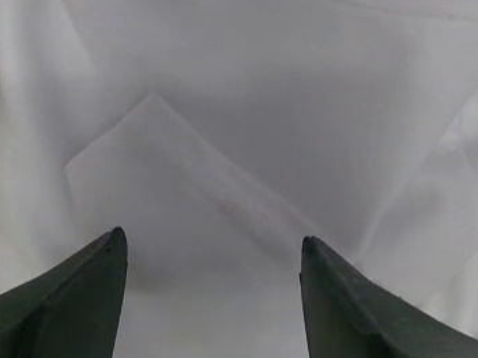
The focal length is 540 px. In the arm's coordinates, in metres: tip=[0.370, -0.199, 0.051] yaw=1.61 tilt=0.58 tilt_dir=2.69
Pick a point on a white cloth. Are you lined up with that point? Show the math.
White cloth: pixel (396, 56)
Going straight down, the gripper lands at: (184, 194)
Offset right in the image ~ 0.075 m
Offset up in the image ~ 0.044 m
Image right, in the arm's axes = (cos(yaw), sin(yaw)) = (cos(1.61), sin(1.61)) = (-0.039, 0.999)
Image up, in the arm's axes = (-sin(yaw), cos(yaw)) = (-0.999, -0.039)
Move = offset right * image right + offset up * image up = 0.075 * (-0.039, 0.999) + 0.044 * (-0.999, -0.039) = (-0.047, 0.073) m
Target = tip + move = (0.370, -0.199) + (-0.047, 0.073) = (0.323, -0.126) m
Distance to move = sqrt((-0.047)**2 + 0.073**2) = 0.087 m
Lined up (within 0.02 m)? 0.087 >= 0.02, so no
